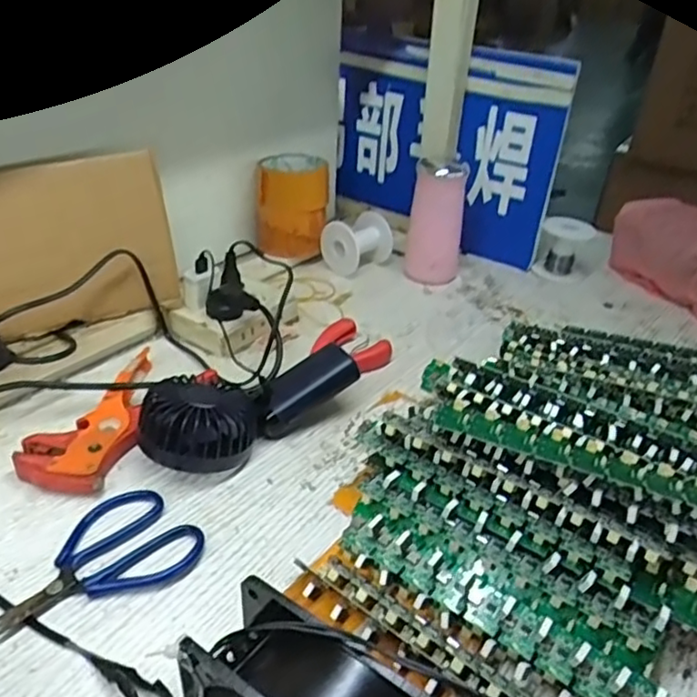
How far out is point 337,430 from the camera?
1.760 feet

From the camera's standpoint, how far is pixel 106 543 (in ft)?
1.393

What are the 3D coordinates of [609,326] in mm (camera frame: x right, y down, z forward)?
(290, -25, 723)

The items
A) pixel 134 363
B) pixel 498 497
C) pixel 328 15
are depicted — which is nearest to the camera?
pixel 498 497

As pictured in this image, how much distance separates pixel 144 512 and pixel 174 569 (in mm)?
54

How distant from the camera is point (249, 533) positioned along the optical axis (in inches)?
17.41

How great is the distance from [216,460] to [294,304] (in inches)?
10.16

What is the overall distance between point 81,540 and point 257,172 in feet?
1.529

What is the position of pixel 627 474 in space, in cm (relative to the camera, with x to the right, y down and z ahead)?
(16.8, 7.6, 39.2)

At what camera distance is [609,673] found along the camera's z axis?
346 mm

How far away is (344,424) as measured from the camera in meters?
0.544

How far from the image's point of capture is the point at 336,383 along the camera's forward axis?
20.73 inches

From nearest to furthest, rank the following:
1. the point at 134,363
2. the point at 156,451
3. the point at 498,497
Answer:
the point at 498,497 → the point at 156,451 → the point at 134,363

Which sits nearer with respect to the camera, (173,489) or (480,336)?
(173,489)

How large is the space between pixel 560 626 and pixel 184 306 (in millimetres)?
435

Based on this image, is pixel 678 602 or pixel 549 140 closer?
pixel 678 602

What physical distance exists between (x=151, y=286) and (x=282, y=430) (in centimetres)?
20.3

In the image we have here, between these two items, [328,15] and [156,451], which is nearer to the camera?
[156,451]

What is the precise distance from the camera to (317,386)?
51.8 centimetres

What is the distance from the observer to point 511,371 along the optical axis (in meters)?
0.511

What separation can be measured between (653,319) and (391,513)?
425 mm

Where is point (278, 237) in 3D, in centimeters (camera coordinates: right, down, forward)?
(-8.2, -13.2, 76.7)

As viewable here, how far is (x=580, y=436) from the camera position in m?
0.434
